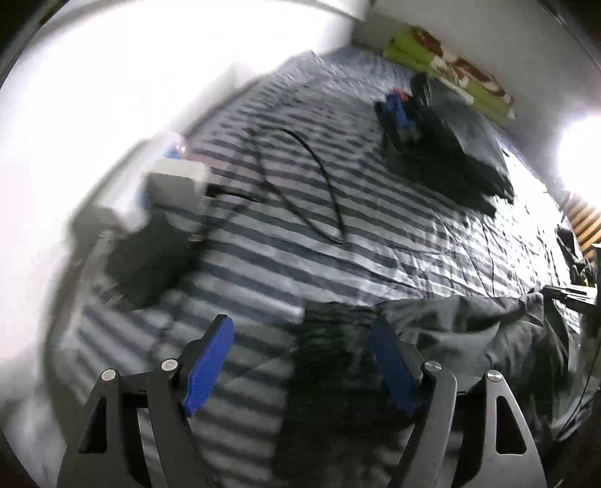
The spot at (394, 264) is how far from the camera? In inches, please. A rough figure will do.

Close to 8 inches.

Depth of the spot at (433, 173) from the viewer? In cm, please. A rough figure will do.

The spot at (433, 173) sits about 25 centimeters away.

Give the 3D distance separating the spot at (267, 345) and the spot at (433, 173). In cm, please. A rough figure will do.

That's roughly 28 centimeters.

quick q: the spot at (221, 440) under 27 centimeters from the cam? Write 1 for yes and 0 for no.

1

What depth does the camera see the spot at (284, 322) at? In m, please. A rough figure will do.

It's roughly 0.16 meters from the lens.

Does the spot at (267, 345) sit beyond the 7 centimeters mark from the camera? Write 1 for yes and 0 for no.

1

